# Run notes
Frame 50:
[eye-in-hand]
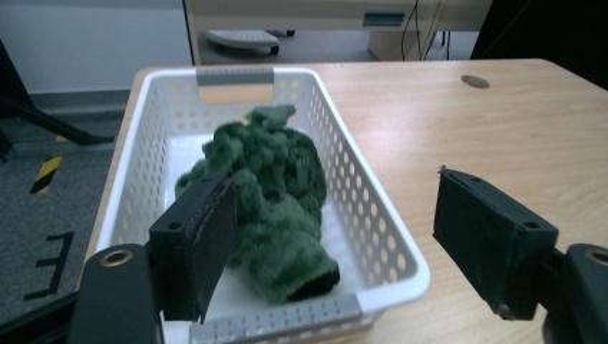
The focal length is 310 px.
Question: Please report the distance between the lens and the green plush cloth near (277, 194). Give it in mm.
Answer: 241

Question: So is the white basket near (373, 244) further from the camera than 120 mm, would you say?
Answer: yep

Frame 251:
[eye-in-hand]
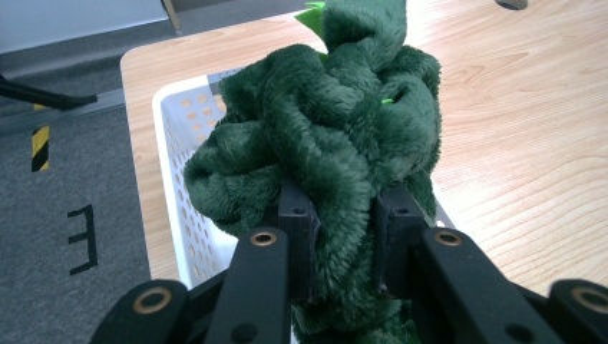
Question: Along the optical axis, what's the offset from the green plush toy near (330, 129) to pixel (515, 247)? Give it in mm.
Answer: 187

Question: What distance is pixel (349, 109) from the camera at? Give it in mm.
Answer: 78

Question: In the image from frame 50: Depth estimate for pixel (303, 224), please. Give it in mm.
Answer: 216

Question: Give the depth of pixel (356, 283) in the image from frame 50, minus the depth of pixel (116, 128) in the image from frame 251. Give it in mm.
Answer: -831

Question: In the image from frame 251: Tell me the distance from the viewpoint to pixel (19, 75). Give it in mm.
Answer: 1163

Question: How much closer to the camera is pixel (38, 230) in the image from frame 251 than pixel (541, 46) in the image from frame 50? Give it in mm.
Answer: 290

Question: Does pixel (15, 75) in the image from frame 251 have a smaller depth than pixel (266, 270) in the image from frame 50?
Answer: nope

